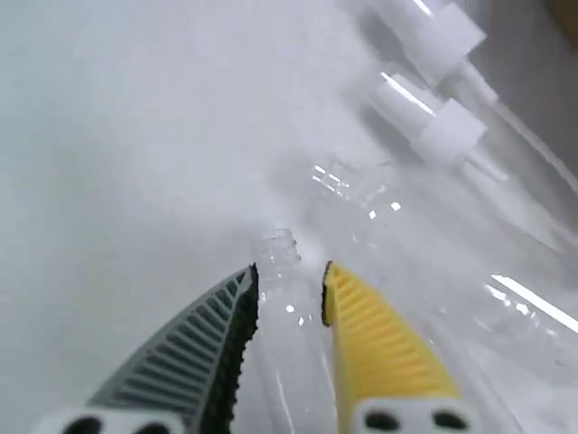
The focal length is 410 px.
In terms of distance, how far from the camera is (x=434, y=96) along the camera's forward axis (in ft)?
0.50

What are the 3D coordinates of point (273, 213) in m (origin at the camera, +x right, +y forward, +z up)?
(-0.003, 0.179, 0.000)

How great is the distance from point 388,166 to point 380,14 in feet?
0.19

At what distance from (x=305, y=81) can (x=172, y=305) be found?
12.1 centimetres

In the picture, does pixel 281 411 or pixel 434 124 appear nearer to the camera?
pixel 434 124

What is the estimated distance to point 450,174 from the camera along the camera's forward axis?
0.534 feet

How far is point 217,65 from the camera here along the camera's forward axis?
0.17 meters

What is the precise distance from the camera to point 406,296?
7.02 inches

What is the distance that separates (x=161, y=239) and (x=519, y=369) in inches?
6.67

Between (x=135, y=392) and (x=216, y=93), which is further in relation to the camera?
(x=216, y=93)

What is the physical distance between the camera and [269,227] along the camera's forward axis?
181 mm

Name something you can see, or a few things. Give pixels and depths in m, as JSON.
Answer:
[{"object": "bottle", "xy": [278, 258], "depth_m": 0.184}]

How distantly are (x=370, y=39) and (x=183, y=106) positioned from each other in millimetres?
80

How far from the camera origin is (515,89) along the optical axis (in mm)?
152

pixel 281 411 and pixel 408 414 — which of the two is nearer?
pixel 408 414

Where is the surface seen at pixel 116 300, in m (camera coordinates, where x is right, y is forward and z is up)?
(-0.081, 0.204, -0.043)

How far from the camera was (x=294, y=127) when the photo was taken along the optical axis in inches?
6.63

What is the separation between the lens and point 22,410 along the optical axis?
235 millimetres
